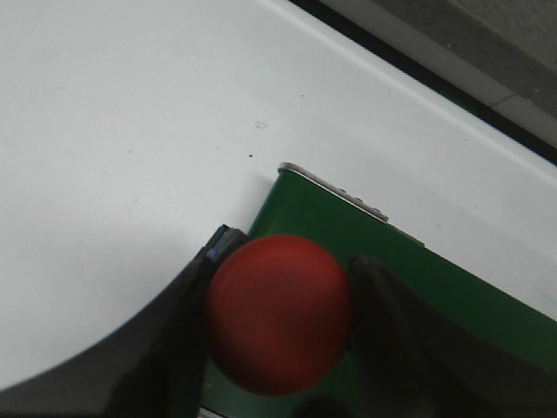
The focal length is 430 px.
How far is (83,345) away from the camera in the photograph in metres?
0.29

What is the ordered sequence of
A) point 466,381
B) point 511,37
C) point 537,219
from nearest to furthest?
point 466,381 < point 511,37 < point 537,219

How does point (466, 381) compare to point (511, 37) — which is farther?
point (511, 37)

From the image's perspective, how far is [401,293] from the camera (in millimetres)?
97

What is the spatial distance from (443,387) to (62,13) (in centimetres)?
36.9

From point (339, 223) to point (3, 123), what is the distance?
249mm

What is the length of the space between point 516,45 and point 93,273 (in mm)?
346

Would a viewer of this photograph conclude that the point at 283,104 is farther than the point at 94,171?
Yes

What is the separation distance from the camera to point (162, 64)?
1.132 feet

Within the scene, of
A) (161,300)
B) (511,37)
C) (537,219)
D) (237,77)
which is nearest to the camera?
(161,300)

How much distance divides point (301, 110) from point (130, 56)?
14.5 cm

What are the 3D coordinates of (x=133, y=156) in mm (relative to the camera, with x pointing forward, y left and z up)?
(325, 111, 25)

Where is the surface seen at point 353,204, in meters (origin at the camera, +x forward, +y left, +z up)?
(0.287, -0.050, -0.010)

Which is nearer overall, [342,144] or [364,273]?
[364,273]

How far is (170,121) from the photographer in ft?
1.11

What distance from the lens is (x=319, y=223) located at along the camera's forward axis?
0.28 m

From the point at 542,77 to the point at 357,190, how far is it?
0.16 m

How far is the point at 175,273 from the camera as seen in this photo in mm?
317

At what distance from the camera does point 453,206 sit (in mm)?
386

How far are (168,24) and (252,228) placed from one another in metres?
0.19

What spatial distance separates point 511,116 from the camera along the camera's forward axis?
0.41m

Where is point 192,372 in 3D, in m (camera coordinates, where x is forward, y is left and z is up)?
(0.101, 0.020, -0.043)

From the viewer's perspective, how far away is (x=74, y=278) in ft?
0.98
